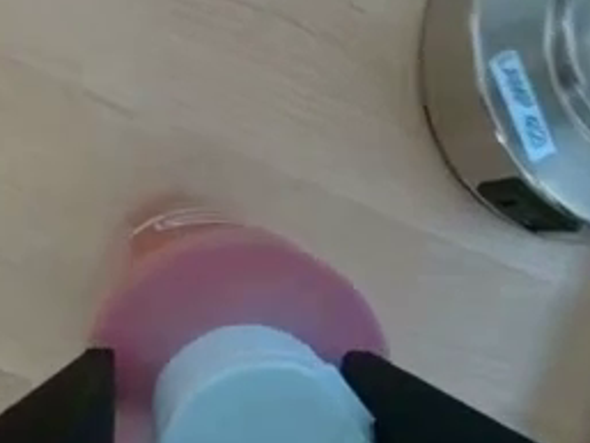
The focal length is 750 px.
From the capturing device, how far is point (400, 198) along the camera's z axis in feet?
0.89

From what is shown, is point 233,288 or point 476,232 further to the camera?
point 476,232

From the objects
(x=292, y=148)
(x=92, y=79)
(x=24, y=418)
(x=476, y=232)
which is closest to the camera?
(x=24, y=418)

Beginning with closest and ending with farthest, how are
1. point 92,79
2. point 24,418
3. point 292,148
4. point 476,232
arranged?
1. point 24,418
2. point 92,79
3. point 292,148
4. point 476,232

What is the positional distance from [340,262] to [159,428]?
0.591ft

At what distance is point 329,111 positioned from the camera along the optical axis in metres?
0.26

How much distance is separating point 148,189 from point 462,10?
0.370 feet

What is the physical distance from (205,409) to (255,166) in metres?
0.17

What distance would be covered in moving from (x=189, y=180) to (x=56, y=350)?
71 millimetres

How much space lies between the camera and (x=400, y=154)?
10.61 inches

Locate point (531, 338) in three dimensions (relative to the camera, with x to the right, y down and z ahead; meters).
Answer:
(0.084, 0.043, 0.288)

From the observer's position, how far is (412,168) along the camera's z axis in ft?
0.89

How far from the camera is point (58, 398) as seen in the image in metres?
0.08

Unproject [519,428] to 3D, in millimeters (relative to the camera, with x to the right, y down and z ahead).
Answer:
(81, 76, 288)

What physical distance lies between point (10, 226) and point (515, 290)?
0.590ft

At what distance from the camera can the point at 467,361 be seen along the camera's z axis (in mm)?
280

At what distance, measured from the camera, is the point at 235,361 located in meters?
0.09

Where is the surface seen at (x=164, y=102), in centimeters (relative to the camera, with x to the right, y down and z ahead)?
(-4.3, -3.9, 24.3)

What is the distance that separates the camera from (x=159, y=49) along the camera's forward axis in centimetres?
24.2

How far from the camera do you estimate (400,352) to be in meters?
0.27

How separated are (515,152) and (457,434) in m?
0.17

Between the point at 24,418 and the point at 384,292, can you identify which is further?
the point at 384,292
